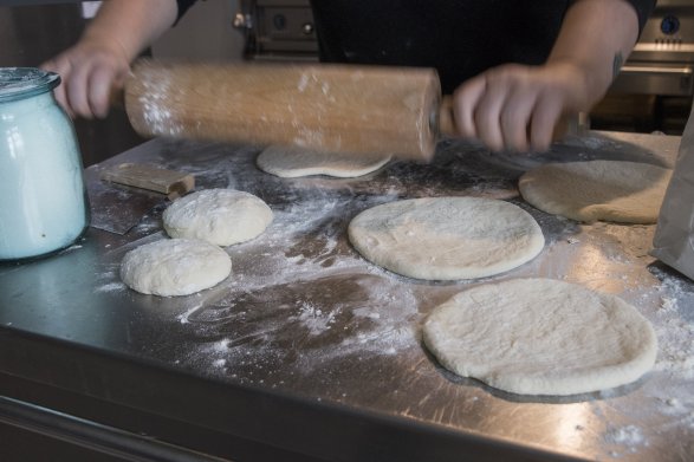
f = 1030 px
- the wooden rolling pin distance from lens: 919 millimetres
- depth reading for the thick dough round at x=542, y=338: 776 millimetres
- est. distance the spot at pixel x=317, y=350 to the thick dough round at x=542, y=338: 170 millimetres
